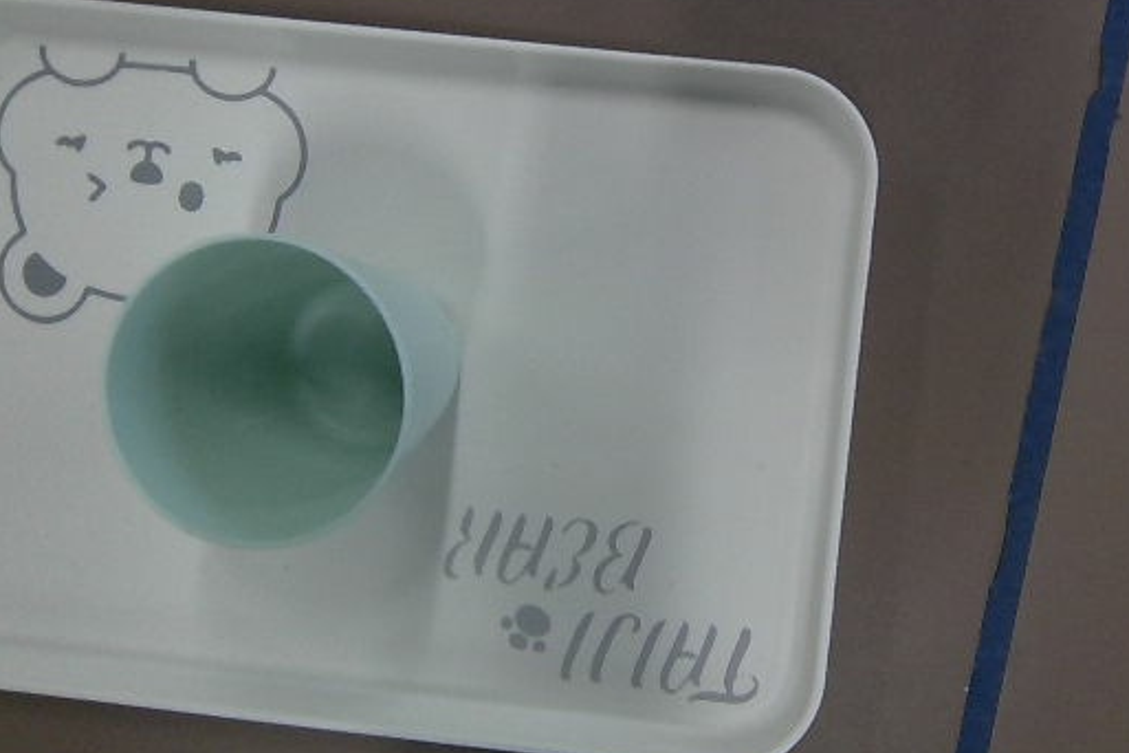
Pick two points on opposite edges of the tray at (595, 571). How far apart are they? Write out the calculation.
Actual span ~ 22.1 cm
Edges: (373, 732), (441, 35)
Span in pixels = sqrt((441 - 373)**2 + (732 - 35)**2) = 700 px
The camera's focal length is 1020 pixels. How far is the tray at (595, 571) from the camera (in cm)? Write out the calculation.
Depth = focal length * actual span / span in pixels = 1020 * 22.1 / 700 = 32.2 cm
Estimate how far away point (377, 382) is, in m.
0.33
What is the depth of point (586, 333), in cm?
32.5
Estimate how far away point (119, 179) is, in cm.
32.8
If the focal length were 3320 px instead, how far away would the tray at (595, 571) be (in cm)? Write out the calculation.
Depth = focal length * actual span / span in pixels = 3320 * 22.1 / 700 = 104.8 cm
